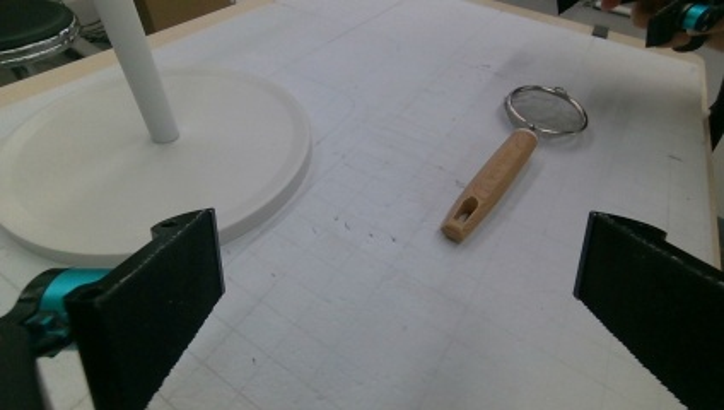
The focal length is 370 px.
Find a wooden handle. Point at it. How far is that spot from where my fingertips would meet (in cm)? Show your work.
Where the fingertips would meet: pixel (393, 229), depth ≈ 11.4 cm
Wooden handle: pixel (485, 188), depth ≈ 24.7 cm
Ahead = object depth - fingertip depth = 24.7 - 11.4 = 13.3 cm
Right of the fingertips ≈ 7.3 cm
Down from the fingertips ≈ -1.8 cm
Total distance = sqrt(ahead^2 + right^2 + down^2) = sqrt(13.3^2 + 7.3^2 + (-1.8)^2) = 15.3 cm
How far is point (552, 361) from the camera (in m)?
0.187
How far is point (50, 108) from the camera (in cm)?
28.4
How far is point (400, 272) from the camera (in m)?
0.218
